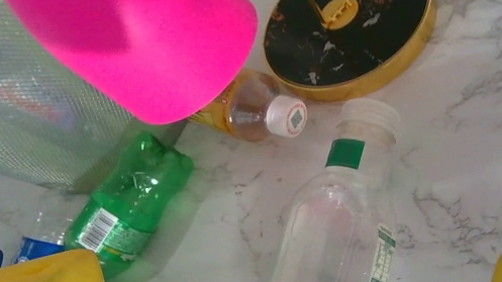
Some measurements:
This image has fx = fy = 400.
If an object sitting exactly at the photo's centre swapped places with the green bottle seen at [116, 224], which way would that object move, right or left?
Left
In the picture, if the white cap seen at [287, 115] slid a little to the right, would the sideways gap between the white cap seen at [287, 115] and the green bottle seen at [116, 224] widen?
Yes
